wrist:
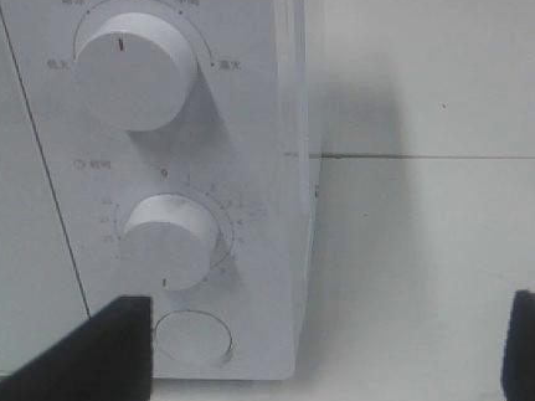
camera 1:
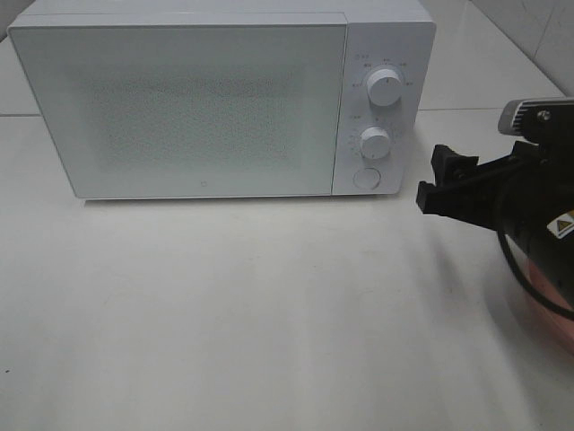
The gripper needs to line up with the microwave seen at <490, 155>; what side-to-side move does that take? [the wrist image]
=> Right 14.6 centimetres.
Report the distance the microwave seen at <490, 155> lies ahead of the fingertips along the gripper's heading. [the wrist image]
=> Approx. 39.4 centimetres.
